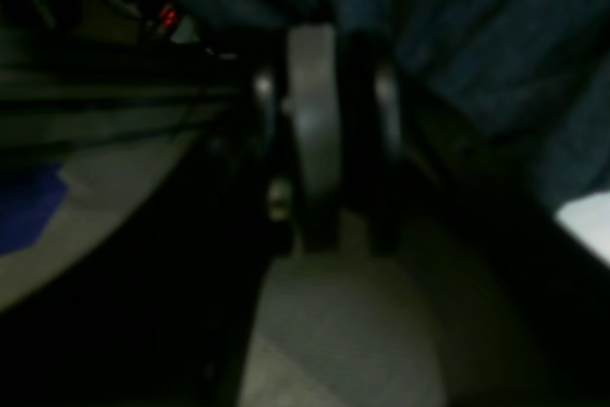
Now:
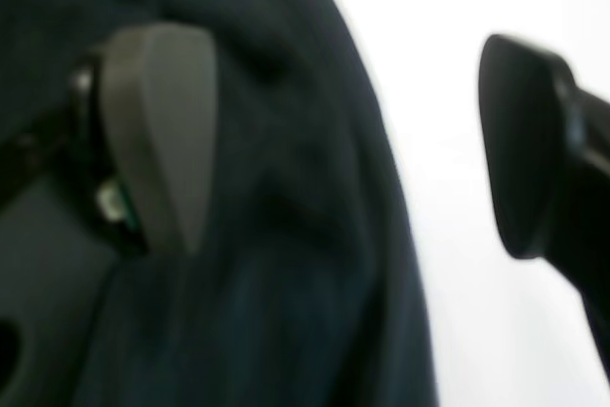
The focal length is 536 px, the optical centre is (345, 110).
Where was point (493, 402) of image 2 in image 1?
out of view
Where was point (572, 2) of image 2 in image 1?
out of view
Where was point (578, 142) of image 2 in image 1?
on the gripper
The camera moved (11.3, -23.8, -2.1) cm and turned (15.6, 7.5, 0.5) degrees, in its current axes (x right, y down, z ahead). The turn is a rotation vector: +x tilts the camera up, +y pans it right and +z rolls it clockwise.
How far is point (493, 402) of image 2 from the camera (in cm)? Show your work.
Same point in image 1: out of view, so can't triangulate
Depth by eye ≈ 17.0 cm
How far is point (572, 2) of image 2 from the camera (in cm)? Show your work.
Same point in image 1: out of view, so can't triangulate
Depth by eye ≈ 20.2 cm
